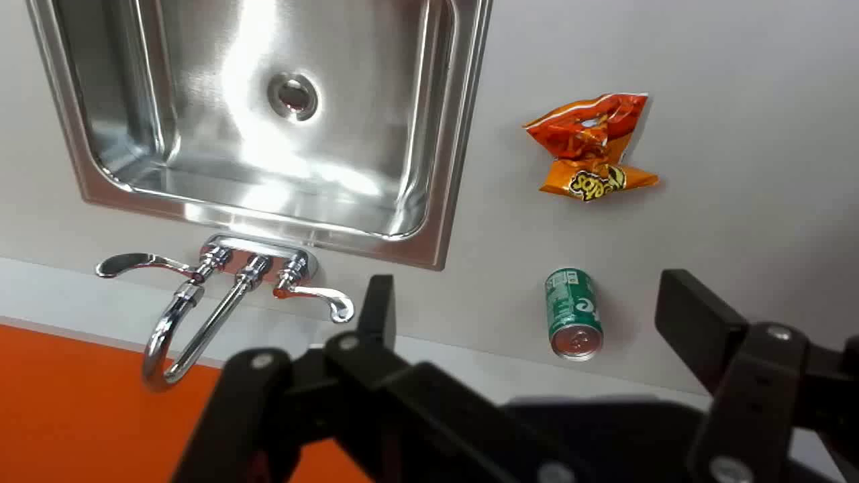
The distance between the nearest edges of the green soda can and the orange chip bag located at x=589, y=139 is 12.4 cm.
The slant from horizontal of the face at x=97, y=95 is 85 degrees.
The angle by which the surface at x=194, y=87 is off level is 3 degrees.
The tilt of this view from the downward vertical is 33 degrees.
